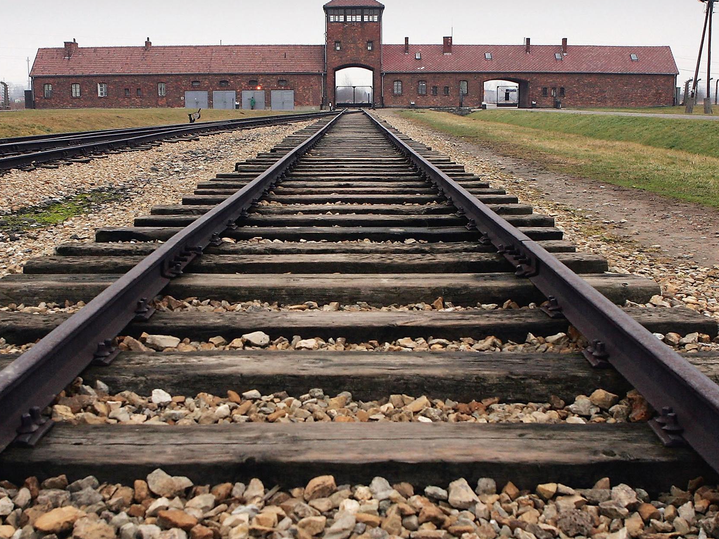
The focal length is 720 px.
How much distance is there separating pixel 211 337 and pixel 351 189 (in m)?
4.29

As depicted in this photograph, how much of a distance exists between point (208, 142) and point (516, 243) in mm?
14352

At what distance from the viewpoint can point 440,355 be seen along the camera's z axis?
256cm

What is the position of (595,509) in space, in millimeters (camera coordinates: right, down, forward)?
(586, 595, 1775)

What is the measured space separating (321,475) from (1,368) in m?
1.26

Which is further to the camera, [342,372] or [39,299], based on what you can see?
[39,299]

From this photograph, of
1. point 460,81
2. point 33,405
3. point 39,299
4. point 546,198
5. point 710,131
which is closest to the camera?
point 33,405

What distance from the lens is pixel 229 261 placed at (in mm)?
3915

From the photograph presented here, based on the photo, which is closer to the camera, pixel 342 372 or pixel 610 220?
pixel 342 372

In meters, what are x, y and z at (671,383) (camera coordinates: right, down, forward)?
(0.89, 0.33, 2.05)

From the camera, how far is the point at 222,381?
2.39 metres

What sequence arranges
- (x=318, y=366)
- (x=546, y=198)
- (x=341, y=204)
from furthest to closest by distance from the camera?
1. (x=546, y=198)
2. (x=341, y=204)
3. (x=318, y=366)

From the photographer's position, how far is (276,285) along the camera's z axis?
345 cm

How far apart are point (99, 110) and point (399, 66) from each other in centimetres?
3205

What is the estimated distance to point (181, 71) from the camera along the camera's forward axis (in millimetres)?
65560

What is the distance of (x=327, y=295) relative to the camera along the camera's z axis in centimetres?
341

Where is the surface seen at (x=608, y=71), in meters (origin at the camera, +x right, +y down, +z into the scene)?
(24.05, -19.13, 69.42)

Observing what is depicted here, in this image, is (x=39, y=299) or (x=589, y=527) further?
(x=39, y=299)

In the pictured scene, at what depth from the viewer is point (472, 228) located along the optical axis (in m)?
4.87

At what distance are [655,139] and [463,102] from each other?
5115 centimetres

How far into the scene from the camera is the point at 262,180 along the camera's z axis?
259 inches

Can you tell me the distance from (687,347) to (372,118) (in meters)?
27.8

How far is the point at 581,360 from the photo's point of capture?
2.54 metres
